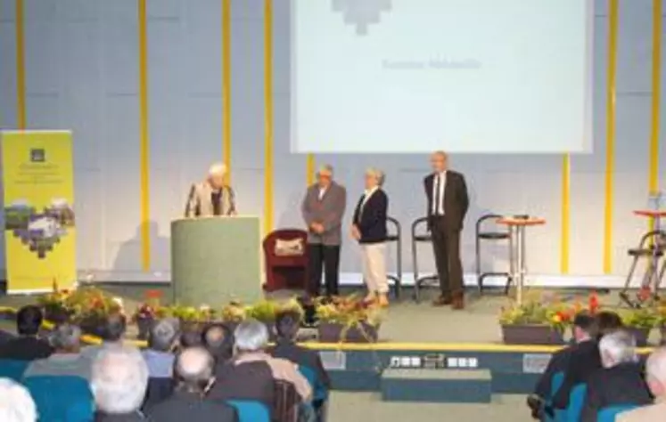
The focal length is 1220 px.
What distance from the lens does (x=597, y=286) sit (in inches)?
486

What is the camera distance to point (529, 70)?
11.9 m

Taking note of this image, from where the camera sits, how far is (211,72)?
12.7 meters

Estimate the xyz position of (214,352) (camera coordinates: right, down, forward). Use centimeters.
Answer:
(-59, 71, 609)

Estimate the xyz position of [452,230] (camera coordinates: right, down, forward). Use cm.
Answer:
(105, 17, 1070)

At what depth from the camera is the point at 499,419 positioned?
7836 mm

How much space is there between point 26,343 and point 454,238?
498 cm

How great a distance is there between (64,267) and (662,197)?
6012 mm

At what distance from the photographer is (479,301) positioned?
1129cm

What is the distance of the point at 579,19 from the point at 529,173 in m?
1.66

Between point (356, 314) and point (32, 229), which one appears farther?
point (32, 229)

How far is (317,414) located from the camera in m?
6.50

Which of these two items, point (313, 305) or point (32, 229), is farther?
point (32, 229)

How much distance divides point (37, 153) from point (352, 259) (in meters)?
3.36

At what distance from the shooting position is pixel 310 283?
11.1m

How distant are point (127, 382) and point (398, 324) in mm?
6081

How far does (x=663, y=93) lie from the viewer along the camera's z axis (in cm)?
1220

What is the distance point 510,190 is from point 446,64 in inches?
59.7

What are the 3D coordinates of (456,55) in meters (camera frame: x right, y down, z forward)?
(1.22, -1.53, 11.93)

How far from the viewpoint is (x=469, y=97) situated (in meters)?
11.9
